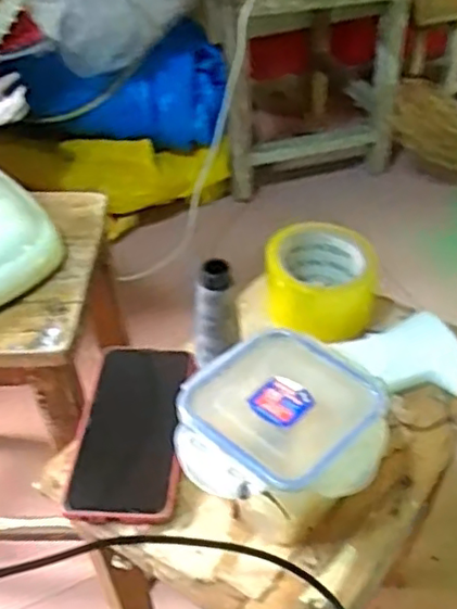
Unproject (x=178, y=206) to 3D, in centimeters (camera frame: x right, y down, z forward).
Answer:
(-10.6, -20.8, 153.7)

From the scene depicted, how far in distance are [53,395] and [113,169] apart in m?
0.826

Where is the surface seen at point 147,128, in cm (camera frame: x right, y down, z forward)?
(-16.1, -35.1, 145.0)

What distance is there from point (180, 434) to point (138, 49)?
43.00 inches

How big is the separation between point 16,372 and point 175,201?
0.950 metres

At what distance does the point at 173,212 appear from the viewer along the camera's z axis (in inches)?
60.12

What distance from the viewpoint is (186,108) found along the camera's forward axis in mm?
1439

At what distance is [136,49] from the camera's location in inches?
53.13

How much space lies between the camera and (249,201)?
61.05 inches

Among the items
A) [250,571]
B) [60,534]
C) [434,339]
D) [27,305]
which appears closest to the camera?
[250,571]

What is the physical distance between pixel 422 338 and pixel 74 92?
3.370 ft

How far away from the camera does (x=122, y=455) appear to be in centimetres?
62.5

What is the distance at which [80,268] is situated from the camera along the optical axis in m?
0.693

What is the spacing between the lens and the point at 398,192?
5.139ft

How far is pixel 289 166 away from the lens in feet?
5.151

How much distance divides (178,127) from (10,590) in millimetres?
965

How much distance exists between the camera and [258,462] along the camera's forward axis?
406 mm

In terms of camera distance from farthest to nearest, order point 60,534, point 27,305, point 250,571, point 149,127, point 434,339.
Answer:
point 149,127, point 60,534, point 27,305, point 434,339, point 250,571

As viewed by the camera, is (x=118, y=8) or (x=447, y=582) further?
(x=118, y=8)

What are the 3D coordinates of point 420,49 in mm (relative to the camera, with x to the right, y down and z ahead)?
(524, -681, 1874)

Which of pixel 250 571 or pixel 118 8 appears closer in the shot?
pixel 250 571

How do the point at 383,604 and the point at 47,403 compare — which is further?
the point at 383,604

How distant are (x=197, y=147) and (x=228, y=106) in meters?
0.215
